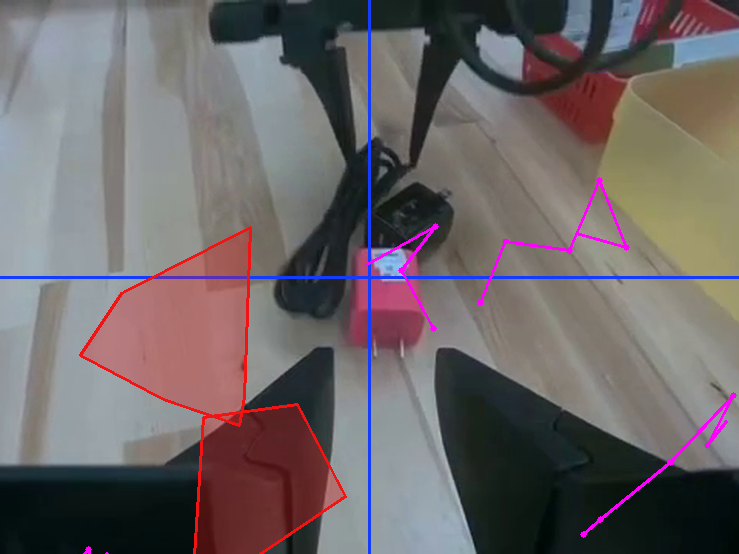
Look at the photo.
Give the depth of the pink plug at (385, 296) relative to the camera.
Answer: 231 mm
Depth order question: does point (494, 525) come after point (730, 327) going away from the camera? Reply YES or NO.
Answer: NO
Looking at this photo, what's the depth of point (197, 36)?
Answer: 437 mm
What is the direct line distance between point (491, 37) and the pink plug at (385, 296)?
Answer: 347 mm
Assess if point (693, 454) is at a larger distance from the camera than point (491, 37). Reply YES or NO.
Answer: NO
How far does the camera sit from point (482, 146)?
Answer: 362 mm
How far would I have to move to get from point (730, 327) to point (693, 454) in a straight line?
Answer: 86 mm
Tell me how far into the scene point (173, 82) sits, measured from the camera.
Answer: 387 mm
